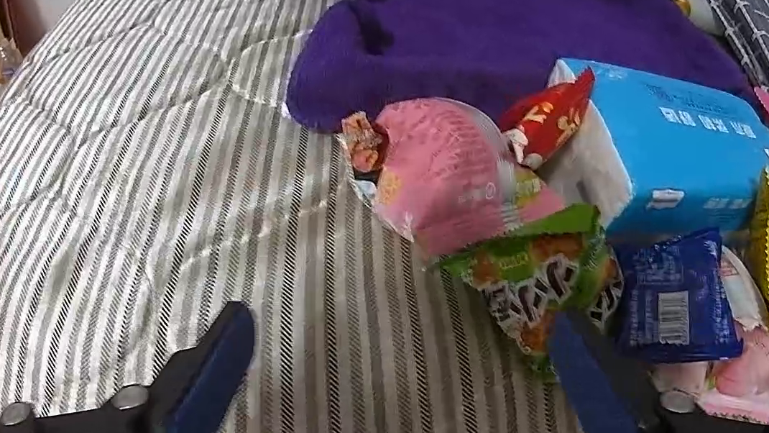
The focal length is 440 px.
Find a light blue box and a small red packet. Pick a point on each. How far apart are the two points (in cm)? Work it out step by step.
Light blue box: at (682, 148), depth ≈ 16.6 cm
Small red packet: at (549, 119), depth ≈ 16.6 cm
Difference across the image ≈ 6.5 cm
Depth difference = 16.6 − 16.6 = 0.0 cm
Straight-line distance = √(difference across the image² + depth difference²) = √(6.5² + 0.0²) = 6.5 cm
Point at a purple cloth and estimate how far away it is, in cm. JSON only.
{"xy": [502, 26], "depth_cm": 31.4}
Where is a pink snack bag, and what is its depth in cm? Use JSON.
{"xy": [445, 170], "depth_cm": 14.1}
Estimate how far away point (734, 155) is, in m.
0.174
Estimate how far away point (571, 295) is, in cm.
13.5
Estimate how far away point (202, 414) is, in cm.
7.4
